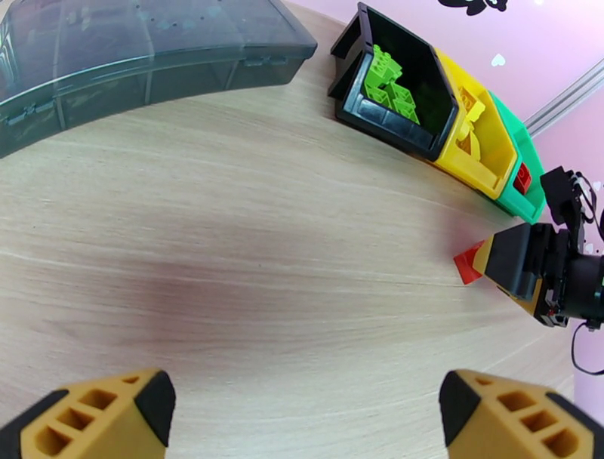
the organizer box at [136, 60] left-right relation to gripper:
left
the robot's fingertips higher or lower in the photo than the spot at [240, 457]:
higher
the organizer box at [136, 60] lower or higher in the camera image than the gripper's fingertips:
higher
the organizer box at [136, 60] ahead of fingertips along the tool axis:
14.0 centimetres
